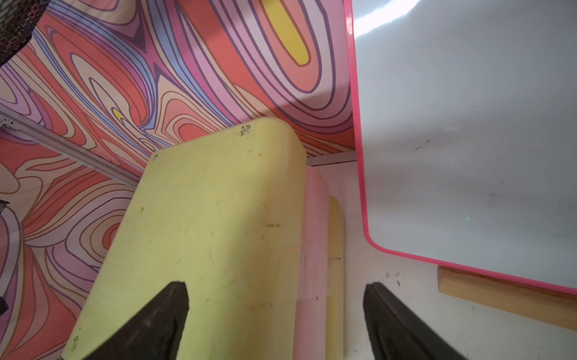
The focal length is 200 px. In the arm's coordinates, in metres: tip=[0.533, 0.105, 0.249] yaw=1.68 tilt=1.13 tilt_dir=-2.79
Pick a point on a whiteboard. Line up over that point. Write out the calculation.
Whiteboard: pixel (463, 86)
Going straight down, the gripper lands at: (293, 298)
Offset right in the image ≈ 0.128 m
Offset up in the image ≈ 0.124 m
Image right, in the arm's axes = (cos(yaw), sin(yaw)) = (cos(1.68), sin(1.68)) = (-0.109, 0.994)
Image up, in the arm's axes = (-sin(yaw), cos(yaw)) = (-0.994, -0.109)
Move = offset right · image right + offset up · image up = 0.128 · (-0.109, 0.994) + 0.124 · (-0.994, -0.109) = (-0.137, 0.114) m
New position = tip + move = (0.533, 0.105) + (-0.137, 0.114) = (0.396, 0.219) m
Length of the move = √((-0.137)² + 0.114²) = 0.178 m
Lined up before moving (within 0.02 m)? 0.178 ≥ 0.02, so no
